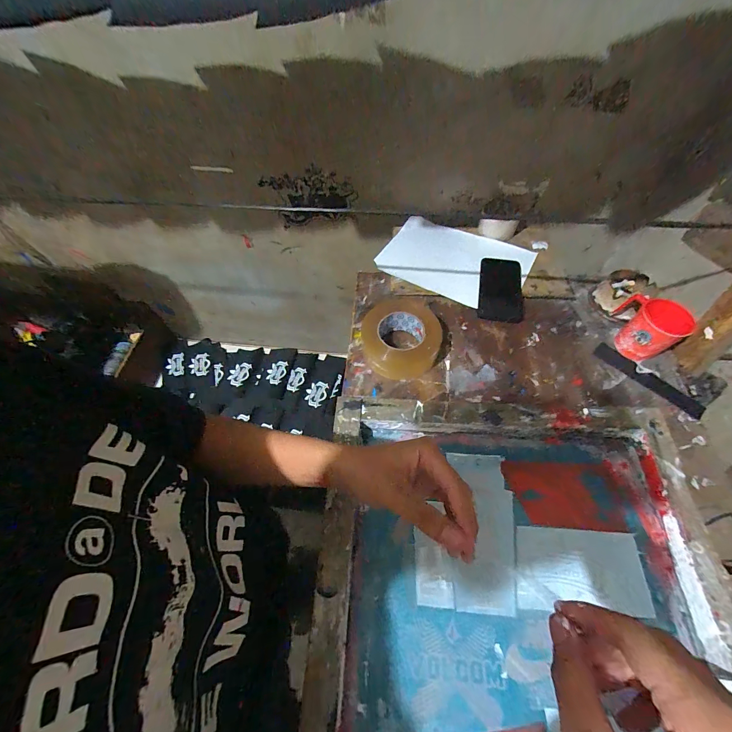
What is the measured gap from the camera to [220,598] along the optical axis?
29.3cm

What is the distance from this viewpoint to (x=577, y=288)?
65.4 centimetres

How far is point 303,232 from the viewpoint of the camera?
0.885 meters

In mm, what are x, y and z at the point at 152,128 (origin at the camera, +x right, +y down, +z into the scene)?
(-478, -534, 739)

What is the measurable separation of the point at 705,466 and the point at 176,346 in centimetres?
164.8

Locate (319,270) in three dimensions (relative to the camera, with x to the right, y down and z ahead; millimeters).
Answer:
(-143, -292, 1002)

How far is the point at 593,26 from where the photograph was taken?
0.508m

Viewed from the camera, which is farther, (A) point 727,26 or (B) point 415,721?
(A) point 727,26

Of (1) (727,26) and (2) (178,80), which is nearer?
(1) (727,26)

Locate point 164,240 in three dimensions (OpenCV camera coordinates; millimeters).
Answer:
(-596, -373, 976)

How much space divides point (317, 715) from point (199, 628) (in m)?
0.164

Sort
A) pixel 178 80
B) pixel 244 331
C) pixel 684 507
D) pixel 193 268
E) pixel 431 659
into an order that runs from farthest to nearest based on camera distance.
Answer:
pixel 244 331 > pixel 193 268 > pixel 178 80 > pixel 684 507 > pixel 431 659

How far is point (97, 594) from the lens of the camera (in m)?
0.194

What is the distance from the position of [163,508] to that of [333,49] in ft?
2.396

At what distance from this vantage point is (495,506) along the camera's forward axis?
45.4cm

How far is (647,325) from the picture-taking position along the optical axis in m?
0.534

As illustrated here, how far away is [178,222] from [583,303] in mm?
1022

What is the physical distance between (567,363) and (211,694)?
2.072 ft

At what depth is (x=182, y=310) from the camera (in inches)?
50.10

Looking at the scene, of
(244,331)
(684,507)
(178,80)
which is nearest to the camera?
(684,507)

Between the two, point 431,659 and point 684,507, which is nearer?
point 431,659

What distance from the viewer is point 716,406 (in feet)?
1.757

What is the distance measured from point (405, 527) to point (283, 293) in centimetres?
86.7
